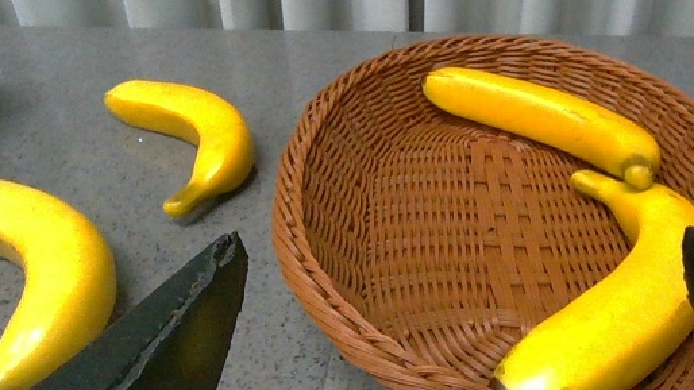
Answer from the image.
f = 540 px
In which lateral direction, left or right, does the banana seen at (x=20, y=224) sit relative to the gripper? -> The answer is left.
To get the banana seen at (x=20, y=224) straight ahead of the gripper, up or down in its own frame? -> Go down.
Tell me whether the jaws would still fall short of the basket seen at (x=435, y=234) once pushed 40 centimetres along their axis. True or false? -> False
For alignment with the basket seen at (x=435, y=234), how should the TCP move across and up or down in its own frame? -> Go 1.0 centimetres right and 15.0 centimetres down.
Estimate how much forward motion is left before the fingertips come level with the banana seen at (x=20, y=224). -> I'd say 15.0 centimetres.
